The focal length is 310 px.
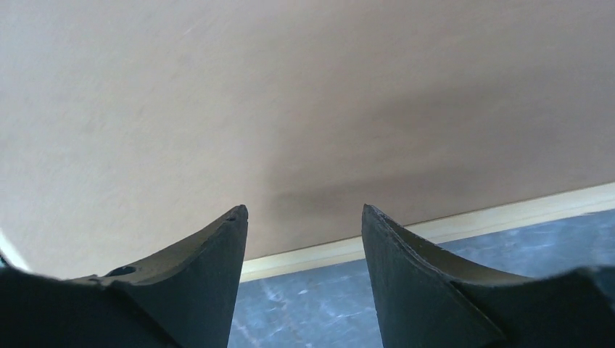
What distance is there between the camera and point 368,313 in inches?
8.72

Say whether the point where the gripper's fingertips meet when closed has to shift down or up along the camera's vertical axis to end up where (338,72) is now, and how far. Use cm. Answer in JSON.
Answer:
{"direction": "up", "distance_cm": 6.8}

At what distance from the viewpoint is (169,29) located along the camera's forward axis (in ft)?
0.508

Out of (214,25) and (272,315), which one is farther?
(272,315)

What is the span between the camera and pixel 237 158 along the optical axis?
18.0cm

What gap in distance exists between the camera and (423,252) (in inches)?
3.46

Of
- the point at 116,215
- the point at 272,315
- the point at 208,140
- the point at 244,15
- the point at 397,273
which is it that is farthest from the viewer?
the point at 272,315

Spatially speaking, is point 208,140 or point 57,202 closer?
point 208,140

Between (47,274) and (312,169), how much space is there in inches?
8.74

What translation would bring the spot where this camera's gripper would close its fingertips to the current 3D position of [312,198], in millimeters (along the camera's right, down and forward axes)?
(5, -4, 35)

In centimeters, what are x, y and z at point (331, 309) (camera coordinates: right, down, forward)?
(1.9, 9.6, 22.4)

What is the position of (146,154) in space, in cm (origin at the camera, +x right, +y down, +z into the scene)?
(-9.5, -1.2, 18.5)

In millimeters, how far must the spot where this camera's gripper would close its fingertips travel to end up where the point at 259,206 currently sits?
50

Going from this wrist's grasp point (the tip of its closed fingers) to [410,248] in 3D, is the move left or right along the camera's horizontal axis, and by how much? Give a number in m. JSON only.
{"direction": "right", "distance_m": 0.032}

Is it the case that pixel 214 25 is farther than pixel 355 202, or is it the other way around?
pixel 355 202

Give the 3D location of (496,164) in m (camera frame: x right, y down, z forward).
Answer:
(0.100, -0.006, 0.164)

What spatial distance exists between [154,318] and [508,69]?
170 millimetres

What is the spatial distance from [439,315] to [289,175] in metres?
0.126

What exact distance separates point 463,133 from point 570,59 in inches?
2.14

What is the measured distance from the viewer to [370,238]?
0.130 m

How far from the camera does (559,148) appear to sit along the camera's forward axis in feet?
0.516

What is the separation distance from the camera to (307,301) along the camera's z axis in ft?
0.735

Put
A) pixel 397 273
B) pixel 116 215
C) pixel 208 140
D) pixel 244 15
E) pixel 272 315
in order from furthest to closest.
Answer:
pixel 272 315 → pixel 116 215 → pixel 208 140 → pixel 244 15 → pixel 397 273

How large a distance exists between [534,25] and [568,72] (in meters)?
0.028

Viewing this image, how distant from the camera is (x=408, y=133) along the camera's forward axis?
163 millimetres

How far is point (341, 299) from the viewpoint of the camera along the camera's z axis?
22.0 cm
